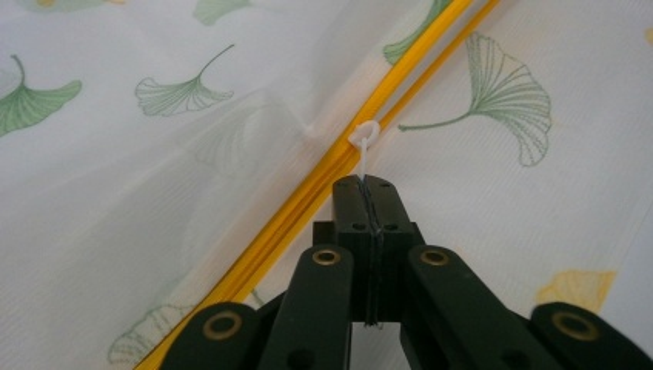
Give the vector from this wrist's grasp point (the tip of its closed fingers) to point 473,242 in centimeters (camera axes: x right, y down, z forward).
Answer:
(4.1, 1.3, 0.3)

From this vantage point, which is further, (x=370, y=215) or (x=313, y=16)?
(x=313, y=16)

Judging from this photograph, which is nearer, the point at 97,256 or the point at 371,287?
the point at 371,287

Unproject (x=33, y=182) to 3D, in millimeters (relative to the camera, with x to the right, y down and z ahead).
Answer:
(-116, -1, 131)

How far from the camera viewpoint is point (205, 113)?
15.2 centimetres

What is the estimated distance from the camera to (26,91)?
0.16 m

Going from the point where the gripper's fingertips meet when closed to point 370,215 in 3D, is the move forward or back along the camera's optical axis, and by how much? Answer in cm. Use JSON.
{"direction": "back", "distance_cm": 3.3}

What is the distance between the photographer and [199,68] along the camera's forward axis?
17.0 cm

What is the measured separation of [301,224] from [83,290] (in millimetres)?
74

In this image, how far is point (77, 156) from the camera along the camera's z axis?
13.9 centimetres

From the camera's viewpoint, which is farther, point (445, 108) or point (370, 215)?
point (445, 108)

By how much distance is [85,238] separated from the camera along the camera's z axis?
0.386 ft

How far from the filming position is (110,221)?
0.398ft

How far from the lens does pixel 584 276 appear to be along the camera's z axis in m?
0.11

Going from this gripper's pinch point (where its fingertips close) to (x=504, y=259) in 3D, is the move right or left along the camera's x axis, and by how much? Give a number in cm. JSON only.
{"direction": "right", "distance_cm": 5.1}

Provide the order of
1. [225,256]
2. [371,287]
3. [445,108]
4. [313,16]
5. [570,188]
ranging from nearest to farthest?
1. [371,287]
2. [225,256]
3. [570,188]
4. [445,108]
5. [313,16]

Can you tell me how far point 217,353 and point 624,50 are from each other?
226 mm

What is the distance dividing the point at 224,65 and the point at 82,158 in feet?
0.26

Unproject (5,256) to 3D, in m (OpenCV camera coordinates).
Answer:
(-0.110, 0.025, 0.114)

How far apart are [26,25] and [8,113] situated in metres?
0.07

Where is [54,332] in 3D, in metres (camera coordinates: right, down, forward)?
(-0.083, 0.045, 0.101)

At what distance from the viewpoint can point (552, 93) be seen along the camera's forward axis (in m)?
0.15

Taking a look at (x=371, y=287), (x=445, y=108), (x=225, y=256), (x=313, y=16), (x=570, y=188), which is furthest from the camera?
(x=313, y=16)

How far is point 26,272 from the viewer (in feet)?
0.36

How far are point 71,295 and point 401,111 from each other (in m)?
0.14

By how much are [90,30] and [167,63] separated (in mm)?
61

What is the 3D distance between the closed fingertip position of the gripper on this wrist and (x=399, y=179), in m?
0.02
